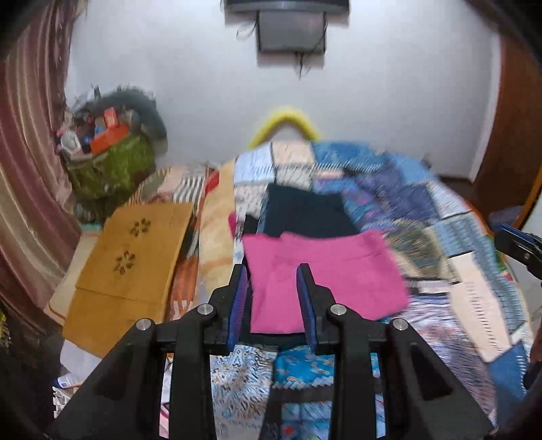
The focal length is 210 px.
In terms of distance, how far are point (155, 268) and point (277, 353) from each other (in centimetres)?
33.8

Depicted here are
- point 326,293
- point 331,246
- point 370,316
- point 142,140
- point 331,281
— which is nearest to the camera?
point 326,293

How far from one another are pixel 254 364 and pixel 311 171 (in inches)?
20.56

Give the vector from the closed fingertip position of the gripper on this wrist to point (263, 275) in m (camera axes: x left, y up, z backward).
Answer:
(0.013, -0.054, -0.185)

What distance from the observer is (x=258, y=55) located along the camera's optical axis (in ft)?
3.182

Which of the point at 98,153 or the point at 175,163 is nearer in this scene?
the point at 98,153

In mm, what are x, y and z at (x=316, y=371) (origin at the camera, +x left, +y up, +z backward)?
(-65, -223, -239)

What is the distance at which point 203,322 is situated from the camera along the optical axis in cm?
7.2

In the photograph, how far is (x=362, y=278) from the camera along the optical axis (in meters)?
0.297

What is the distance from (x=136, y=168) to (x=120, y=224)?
74.3 cm

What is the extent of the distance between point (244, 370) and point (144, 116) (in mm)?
1417

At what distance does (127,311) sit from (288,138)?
4.364 ft

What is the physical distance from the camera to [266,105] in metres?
1.197

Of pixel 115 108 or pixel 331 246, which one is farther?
pixel 115 108

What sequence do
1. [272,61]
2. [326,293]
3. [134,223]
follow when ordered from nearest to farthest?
[326,293]
[134,223]
[272,61]

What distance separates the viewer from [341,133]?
133.1 cm

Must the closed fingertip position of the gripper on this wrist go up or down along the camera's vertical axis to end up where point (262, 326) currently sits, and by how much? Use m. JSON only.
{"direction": "down", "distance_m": 0.121}

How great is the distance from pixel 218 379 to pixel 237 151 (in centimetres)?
138.2

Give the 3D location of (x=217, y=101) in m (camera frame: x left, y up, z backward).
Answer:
(0.347, 0.755, -1.156)

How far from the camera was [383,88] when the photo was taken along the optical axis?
3.562ft

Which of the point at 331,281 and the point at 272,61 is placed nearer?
the point at 331,281

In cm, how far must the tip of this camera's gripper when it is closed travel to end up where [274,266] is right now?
20.0

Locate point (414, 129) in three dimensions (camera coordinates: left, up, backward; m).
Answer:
(-1.147, 0.712, -1.272)

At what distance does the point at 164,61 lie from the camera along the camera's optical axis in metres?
0.917

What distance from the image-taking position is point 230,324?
76 millimetres

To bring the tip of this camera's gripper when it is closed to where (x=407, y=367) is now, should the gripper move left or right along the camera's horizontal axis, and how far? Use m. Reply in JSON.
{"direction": "right", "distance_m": 0.045}

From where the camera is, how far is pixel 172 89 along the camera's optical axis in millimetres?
1059
